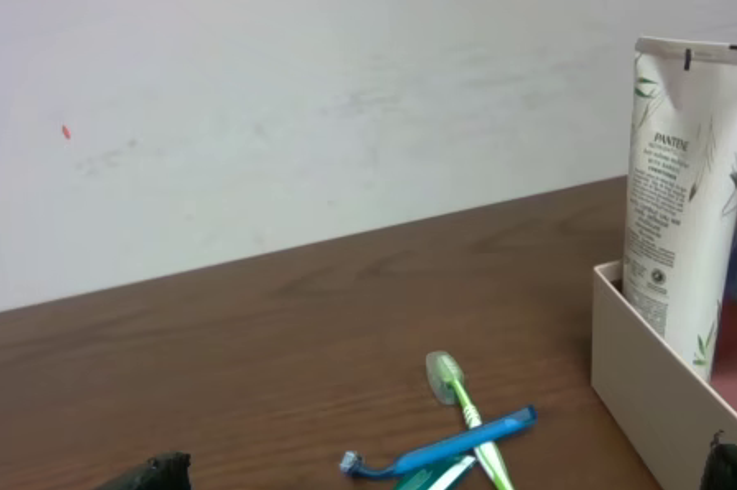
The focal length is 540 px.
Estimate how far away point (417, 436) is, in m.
0.342
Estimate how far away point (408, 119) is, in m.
0.580
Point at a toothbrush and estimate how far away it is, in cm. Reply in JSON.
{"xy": [444, 375], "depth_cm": 36.5}
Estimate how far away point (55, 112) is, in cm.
50.4
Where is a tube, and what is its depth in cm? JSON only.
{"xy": [698, 78], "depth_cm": 22.2}
